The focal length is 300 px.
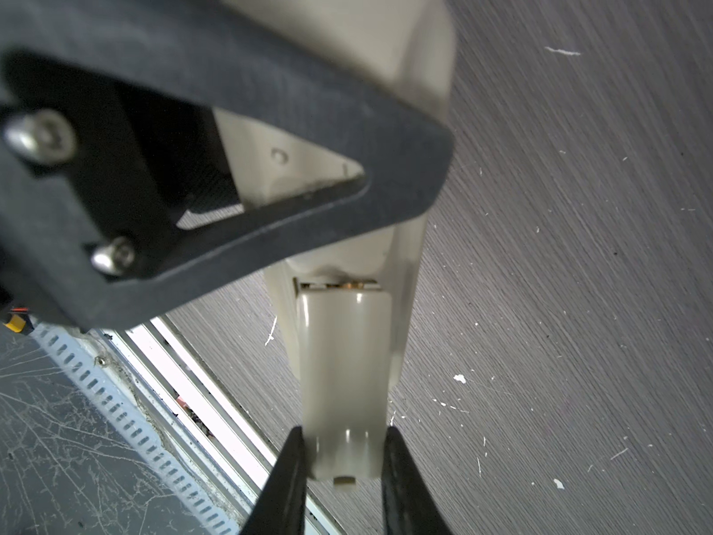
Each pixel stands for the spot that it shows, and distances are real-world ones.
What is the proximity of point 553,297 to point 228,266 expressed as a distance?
26.3 cm

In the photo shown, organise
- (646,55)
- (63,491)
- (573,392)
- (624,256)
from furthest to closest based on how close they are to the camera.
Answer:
(63,491)
(573,392)
(624,256)
(646,55)

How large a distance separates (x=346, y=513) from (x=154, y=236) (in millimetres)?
352

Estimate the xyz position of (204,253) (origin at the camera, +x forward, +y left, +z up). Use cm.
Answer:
(6.0, 3.1, 0.3)

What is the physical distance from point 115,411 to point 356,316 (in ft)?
1.195

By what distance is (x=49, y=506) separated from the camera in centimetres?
33.8

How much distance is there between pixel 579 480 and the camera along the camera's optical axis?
284 mm

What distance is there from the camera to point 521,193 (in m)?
0.233

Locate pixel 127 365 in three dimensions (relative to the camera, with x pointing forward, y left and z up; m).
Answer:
(0.290, 0.231, -0.093)

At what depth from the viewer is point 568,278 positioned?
245 millimetres

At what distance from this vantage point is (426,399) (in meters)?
0.276

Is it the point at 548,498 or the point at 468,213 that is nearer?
the point at 468,213

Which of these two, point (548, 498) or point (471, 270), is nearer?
point (471, 270)

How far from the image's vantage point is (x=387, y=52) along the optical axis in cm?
5.0

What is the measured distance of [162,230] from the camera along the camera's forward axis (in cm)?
6.5

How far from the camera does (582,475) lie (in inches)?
11.10

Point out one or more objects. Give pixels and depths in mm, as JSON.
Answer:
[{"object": "remote", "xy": [421, 56], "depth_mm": 52}, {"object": "beige cover", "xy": [342, 361], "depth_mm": 78}]

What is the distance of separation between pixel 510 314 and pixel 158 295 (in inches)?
10.16
